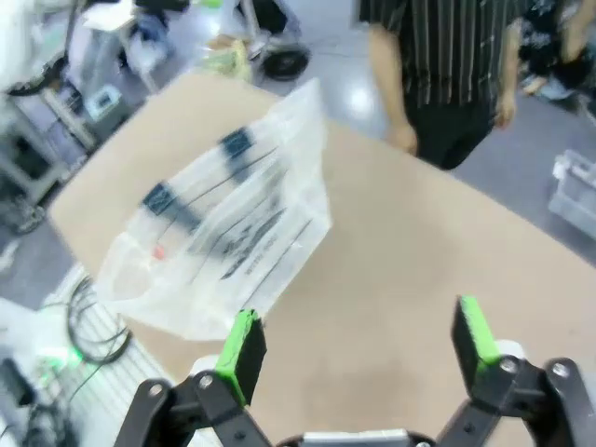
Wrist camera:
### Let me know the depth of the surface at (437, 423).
0.417 m

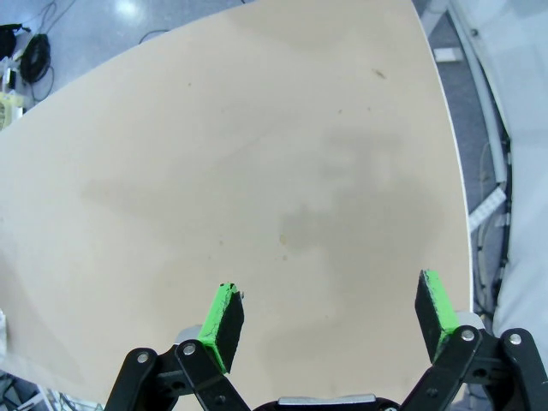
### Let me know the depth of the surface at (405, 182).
0.341 m

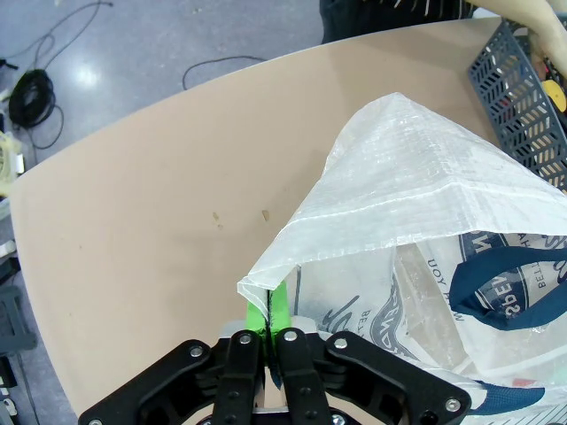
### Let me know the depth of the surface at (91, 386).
0.342 m

